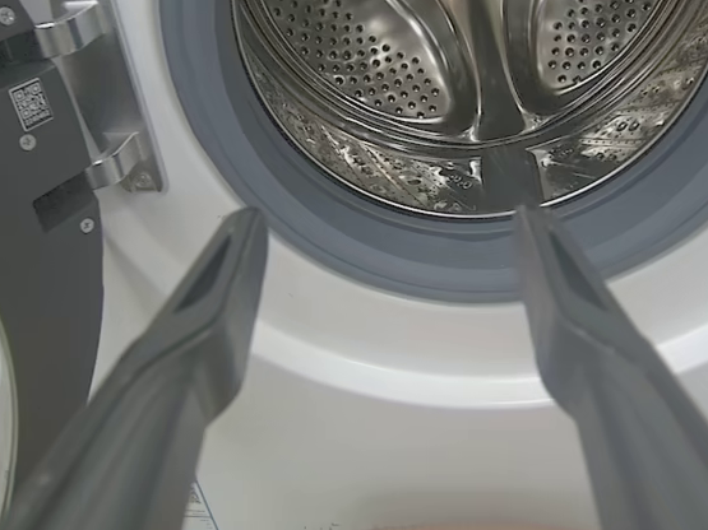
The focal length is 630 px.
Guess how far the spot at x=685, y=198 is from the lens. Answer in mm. About 348 mm
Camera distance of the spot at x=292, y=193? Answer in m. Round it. About 0.39 m
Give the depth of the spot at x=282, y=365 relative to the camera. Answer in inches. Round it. About 18 in
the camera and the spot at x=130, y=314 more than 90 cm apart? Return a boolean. False
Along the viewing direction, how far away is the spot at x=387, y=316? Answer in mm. About 436 mm
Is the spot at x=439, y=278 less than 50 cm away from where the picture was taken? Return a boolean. True
